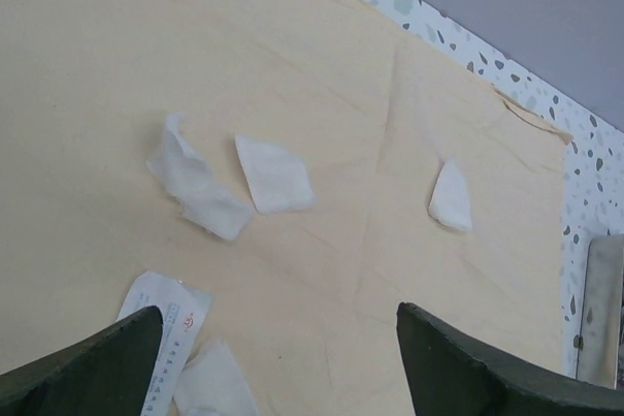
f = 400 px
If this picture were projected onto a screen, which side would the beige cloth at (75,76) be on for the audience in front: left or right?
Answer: left
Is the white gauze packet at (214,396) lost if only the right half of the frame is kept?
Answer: yes
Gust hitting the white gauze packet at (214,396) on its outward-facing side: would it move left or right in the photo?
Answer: right
